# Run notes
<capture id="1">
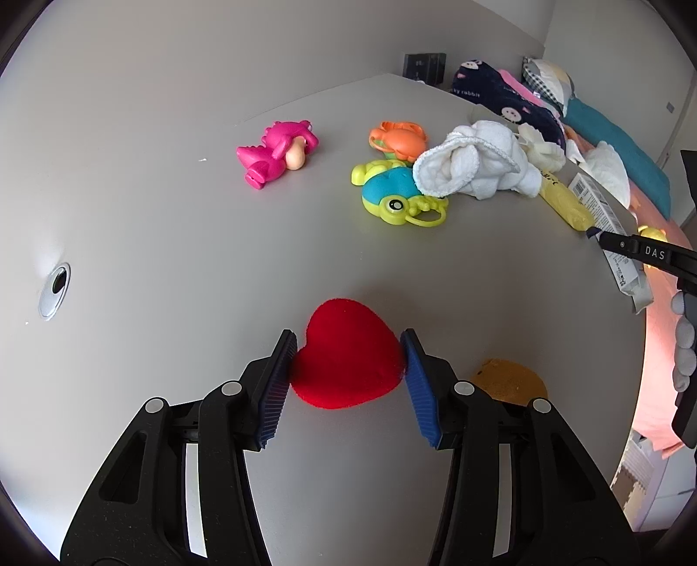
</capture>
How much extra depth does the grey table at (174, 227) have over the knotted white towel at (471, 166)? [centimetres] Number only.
4.6

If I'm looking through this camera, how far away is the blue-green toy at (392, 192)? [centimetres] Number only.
16.1

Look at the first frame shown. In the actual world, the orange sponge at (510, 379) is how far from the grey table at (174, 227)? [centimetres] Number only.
24.1

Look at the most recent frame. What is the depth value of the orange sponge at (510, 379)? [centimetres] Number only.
10.4

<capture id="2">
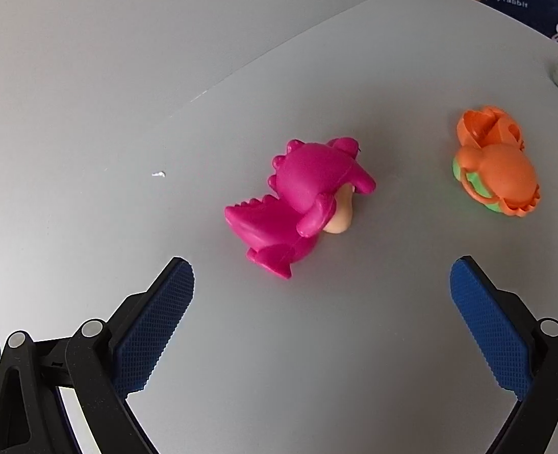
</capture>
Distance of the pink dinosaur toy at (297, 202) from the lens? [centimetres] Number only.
12.3

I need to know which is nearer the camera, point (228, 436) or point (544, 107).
point (228, 436)

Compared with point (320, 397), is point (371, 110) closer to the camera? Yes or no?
No

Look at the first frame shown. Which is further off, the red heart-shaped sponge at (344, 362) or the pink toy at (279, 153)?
pink toy

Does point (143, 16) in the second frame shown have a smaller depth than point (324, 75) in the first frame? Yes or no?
Yes

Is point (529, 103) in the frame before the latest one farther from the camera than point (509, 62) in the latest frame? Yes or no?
Yes

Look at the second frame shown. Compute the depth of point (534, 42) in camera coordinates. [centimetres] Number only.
19.6

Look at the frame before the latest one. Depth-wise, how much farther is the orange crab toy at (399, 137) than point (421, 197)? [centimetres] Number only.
3.3

